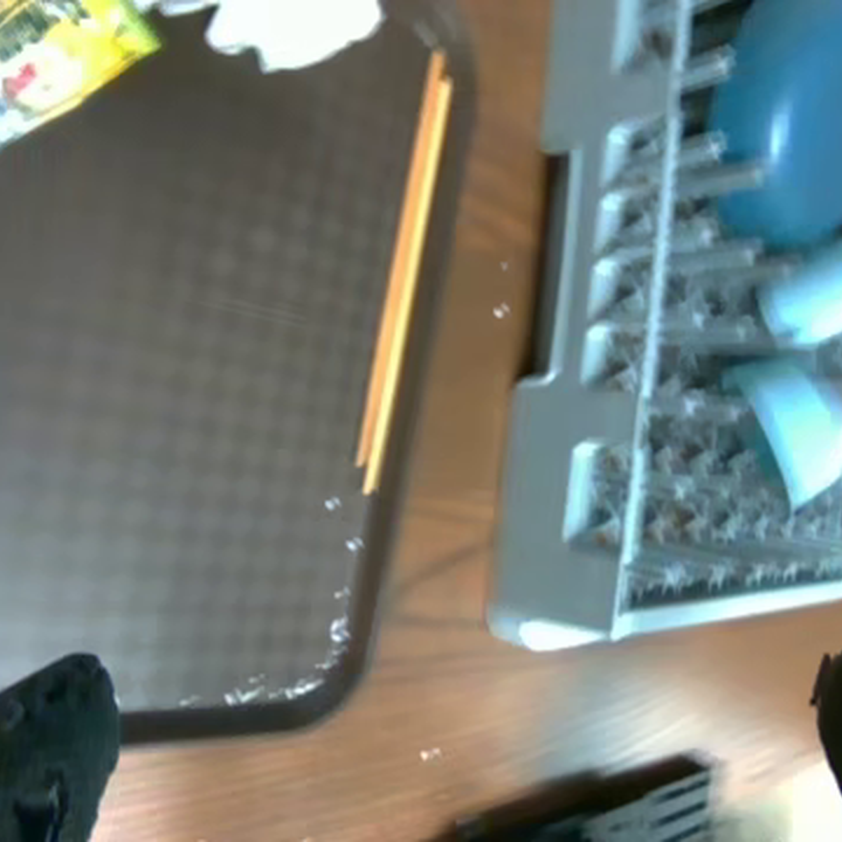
left or right from the fingertips to the black tray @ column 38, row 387	left
the black tray along-axis offset from the gripper tips (centimeters)	22
